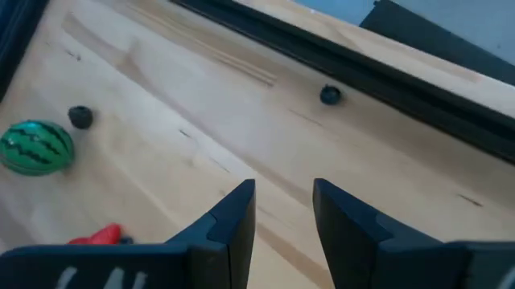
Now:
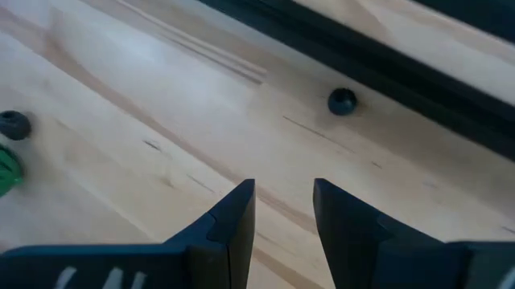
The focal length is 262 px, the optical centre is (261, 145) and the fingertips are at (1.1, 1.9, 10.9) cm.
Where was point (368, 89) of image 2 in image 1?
[349, 87]
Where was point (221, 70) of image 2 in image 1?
[245, 77]
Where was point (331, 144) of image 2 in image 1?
[322, 129]
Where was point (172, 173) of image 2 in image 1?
[196, 156]
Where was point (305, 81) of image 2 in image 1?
[305, 84]
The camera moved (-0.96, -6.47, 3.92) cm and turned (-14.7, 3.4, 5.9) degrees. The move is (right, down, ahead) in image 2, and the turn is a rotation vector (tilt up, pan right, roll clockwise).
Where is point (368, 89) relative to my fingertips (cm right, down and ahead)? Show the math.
In image 1: (349, 87)
Lens distortion: small
Without the rotation = (349, 87) rotated by (14.7, -3.4, -5.9) degrees = (329, 3)
Shift in y = 3 - 89 = -86 px
Pixels from centre = 3 - 145 = -142 px
Depth = (focal length * move down - pixels from centre * move ahead) / shift = (262 * (-6.47) - (-142) * 3.92) / (-86) = (-1695.14 - (-556.64)) / (-86) = -1138.5 / (-86) = 13.2 cm
Right of the camera = (x - centre x) * depth / focal length = (368 - 261) * 13.2 / 262 = 5.4 cm
Down from the camera = (y - centre y) * depth / focal length = (89 - 145) * 13.2 / 262 = -2.8 cm
From the fingertips = (right, down, depth) - fingertips = (5.4, -2.8, 13.2) - (1.1, 1.9, 10.9) = (4.3, -4.7, 2.3) cm
Between the fingers? no
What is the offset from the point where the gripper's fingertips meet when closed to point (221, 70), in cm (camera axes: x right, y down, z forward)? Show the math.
In image 1: (245, 77)
Lens distortion: small
Without the rotation = (245, 77) rotated by (14.7, -3.4, -5.9) degrees = (215, 1)
Shift in y = 1 - 70 = -69 px
Pixels from centre = 1 - 145 = -144 px
Depth = (focal length * move down - pixels from centre * move ahead) / shift = (262 * (-6.47) - (-144) * 3.92) / (-69) = (-1695.14 - (-564.48)) / (-69) = -1130.66 / (-69) = 16.4 cm
Right of the camera = (x - centre x) * depth / focal length = (221 - 261) * 16.4 / 262 = -2.5 cm
Down from the camera = (y - centre y) * depth / focal length = (70 - 145) * 16.4 / 262 = -4.7 cm
From the fingertips = (right, down, depth) - fingertips = (-2.5, -4.7, 16.4) - (1.1, 1.9, 10.9) = (-3.6, -6.6, 5.5) cm
Between the fingers? no
